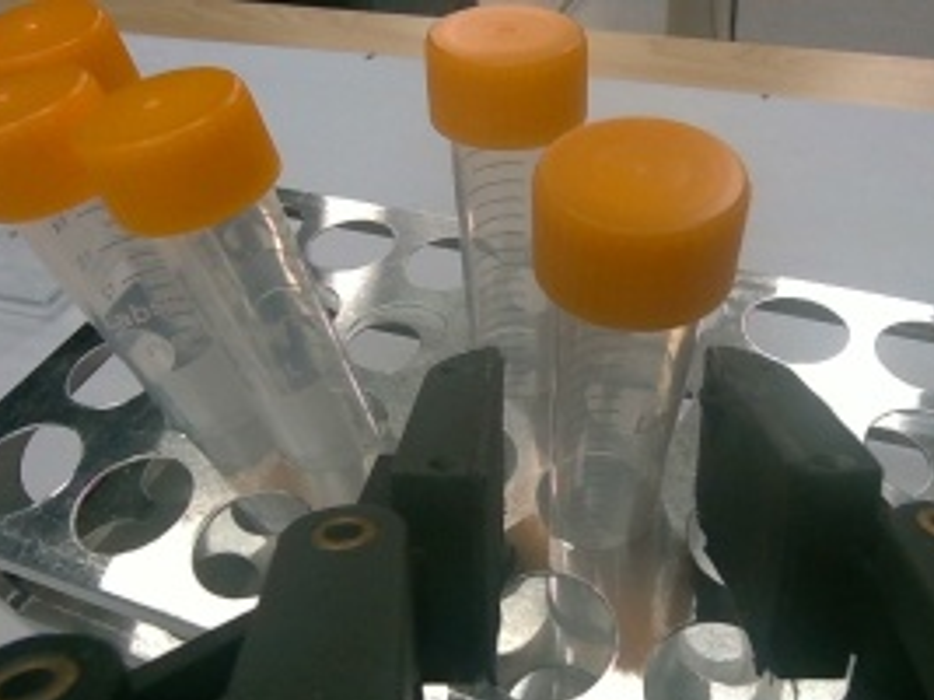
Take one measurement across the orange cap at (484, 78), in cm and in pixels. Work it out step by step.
Real size ≈ 2.0 cm
Edge pixels: (428, 78), (585, 78)
Size in the image = 585 − 428 = 157 px
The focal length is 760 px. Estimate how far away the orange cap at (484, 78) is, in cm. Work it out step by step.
Depth = focal length × real size / size in the image = 760 × 2.0 / 157 = 9.7 cm
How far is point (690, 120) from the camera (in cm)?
33.6
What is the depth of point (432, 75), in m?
0.097
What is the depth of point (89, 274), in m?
0.101
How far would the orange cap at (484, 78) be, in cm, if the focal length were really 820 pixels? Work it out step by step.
Depth = focal length × real size / size in the image = 820 × 2.0 / 157 = 10.4 cm
